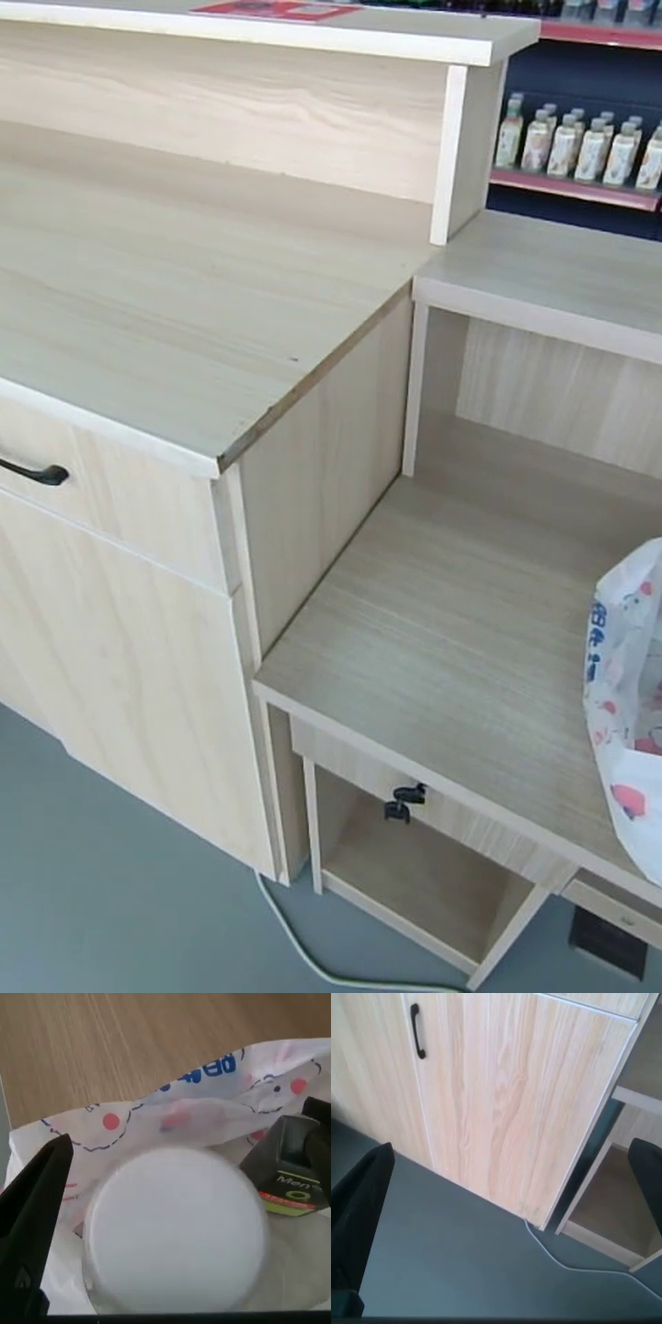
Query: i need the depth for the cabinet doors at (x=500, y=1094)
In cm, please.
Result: roughly 67 cm
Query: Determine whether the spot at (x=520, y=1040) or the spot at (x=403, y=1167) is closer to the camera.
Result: the spot at (x=520, y=1040)
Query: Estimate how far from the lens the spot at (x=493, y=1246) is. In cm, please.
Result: roughly 105 cm
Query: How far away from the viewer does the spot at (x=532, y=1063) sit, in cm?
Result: roughly 58 cm
